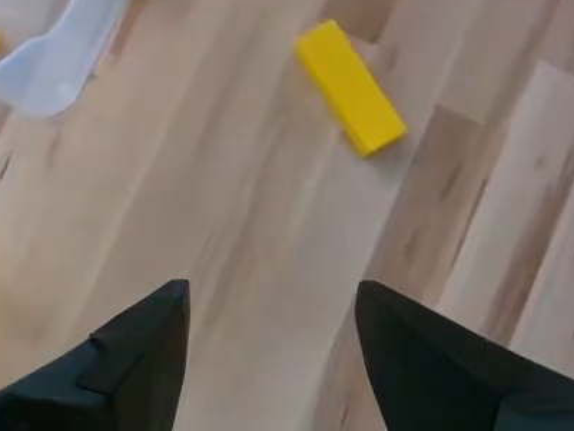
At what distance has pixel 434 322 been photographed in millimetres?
85

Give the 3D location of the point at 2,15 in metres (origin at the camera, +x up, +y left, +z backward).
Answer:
(0.119, 0.168, -0.258)

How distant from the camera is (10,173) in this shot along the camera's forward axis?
0.250m

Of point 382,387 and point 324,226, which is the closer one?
point 382,387

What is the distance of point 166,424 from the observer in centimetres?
8.4

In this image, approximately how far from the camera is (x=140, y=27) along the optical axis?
0.266m

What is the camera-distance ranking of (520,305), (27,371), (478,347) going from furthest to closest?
(520,305)
(27,371)
(478,347)

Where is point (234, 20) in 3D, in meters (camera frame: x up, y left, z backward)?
(0.114, 0.032, -0.271)

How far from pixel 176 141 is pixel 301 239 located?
0.090 m

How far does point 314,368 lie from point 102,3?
0.796ft

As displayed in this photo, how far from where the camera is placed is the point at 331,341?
0.838ft

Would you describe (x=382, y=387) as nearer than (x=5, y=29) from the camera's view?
Yes

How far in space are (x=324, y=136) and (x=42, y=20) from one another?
179 mm

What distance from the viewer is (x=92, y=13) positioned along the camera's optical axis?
26.4 cm

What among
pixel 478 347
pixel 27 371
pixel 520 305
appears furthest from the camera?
pixel 520 305

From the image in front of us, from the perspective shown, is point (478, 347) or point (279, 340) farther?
point (279, 340)

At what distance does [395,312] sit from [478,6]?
258mm

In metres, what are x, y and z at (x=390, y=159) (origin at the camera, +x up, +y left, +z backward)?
(0.031, -0.057, -0.270)

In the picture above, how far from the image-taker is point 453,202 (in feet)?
0.886

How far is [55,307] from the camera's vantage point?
24.4 cm

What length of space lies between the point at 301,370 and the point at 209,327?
0.055 m

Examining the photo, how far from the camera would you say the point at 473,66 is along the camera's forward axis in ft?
0.919

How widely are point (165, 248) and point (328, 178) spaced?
10.0 centimetres
